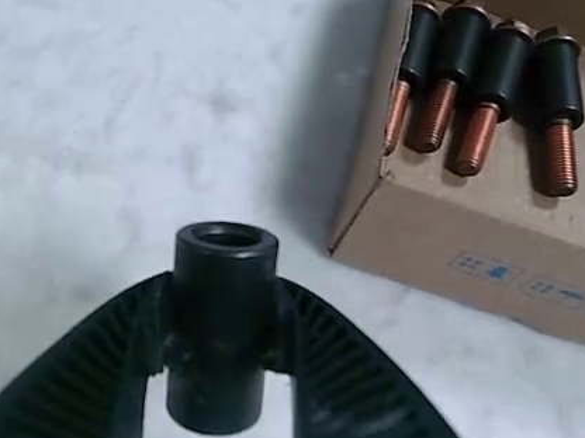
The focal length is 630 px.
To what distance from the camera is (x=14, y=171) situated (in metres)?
0.208

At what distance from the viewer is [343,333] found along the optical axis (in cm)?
11.6

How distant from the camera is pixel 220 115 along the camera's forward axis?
235mm

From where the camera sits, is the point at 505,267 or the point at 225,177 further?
the point at 225,177

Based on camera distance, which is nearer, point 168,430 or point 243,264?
point 243,264

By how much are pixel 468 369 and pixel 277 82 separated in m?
0.126

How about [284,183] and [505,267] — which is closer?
[505,267]

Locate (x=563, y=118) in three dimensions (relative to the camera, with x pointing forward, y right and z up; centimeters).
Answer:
(24.4, 10.1, 3.8)

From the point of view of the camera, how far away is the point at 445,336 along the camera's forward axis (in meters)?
0.209

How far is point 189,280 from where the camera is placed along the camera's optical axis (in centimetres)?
12.4

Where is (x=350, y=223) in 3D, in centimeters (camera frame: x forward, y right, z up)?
(19.4, 1.8, -0.1)

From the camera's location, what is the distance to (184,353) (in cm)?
12.6

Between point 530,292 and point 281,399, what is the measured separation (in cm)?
8.2

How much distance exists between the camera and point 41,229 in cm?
20.0

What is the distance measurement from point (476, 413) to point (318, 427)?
0.123 metres

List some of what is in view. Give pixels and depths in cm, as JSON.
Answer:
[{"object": "black sleeve", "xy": [221, 319], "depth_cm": 12.3}]

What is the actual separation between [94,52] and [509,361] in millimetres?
184

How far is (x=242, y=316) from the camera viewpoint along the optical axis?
12.4 cm
